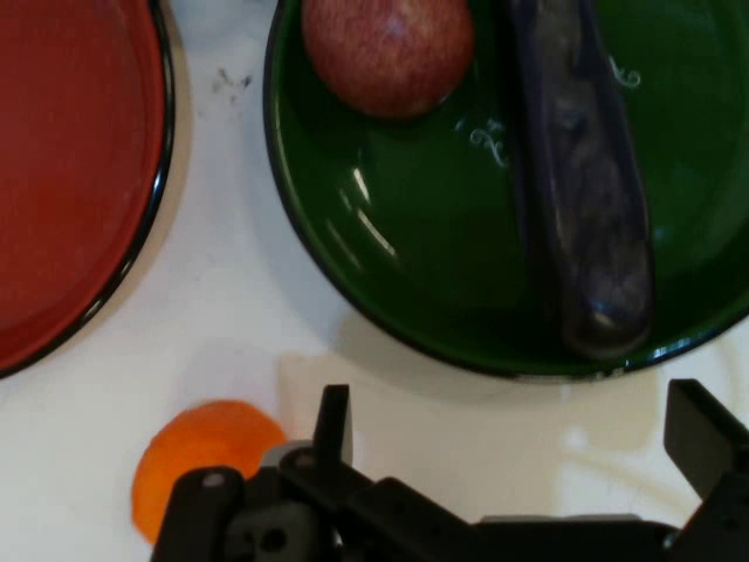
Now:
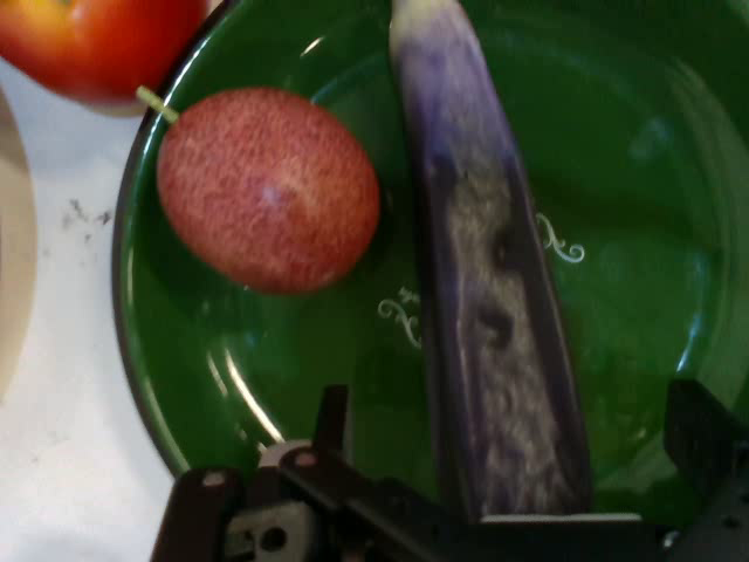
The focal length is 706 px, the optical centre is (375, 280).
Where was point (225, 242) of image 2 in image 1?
[360, 59]
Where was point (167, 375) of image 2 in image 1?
[308, 190]
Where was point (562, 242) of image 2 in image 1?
[621, 70]
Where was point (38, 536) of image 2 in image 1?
[202, 339]
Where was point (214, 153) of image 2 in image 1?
out of view
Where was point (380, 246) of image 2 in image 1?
[471, 86]
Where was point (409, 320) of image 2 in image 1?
[495, 144]
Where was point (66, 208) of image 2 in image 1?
[215, 76]
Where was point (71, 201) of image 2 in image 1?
[219, 70]
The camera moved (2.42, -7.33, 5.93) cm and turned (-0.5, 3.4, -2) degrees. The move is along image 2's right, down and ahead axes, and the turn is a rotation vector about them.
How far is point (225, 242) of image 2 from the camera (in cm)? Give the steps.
In image 1: (360, 59)
Lens distortion: small
Corrected for the turn = (360, 59) rotated by (0.5, -3.4, 2) degrees = (326, 50)
Parallax in y = 50 - 242 = -192 px
Pixels from centre = 50 - 280 = -230 px
Depth = (focal length * move down - pixels from centre * move ahead) / parallax = (706 * (-7.33) - (-230) * 5.93) / (-192) = (-5174.98 - (-1363.9)) / (-192) = -3811.08 / (-192) = 19.8 cm
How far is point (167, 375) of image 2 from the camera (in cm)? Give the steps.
In image 1: (308, 190)
Lens distortion: small
Corrected for the turn = (308, 190) rotated by (0.5, -3.4, 2) degrees = (269, 180)
Parallax in y = 180 - 375 = -195 px
Pixels from centre = 180 - 280 = -100 px
Depth = (focal length * move down - pixels from centre * move ahead) / parallax = (706 * (-7.33) - (-100) * 5.93) / (-195) = (-5174.98 - (-593)) / (-195) = -4581.98 / (-195) = 23.5 cm
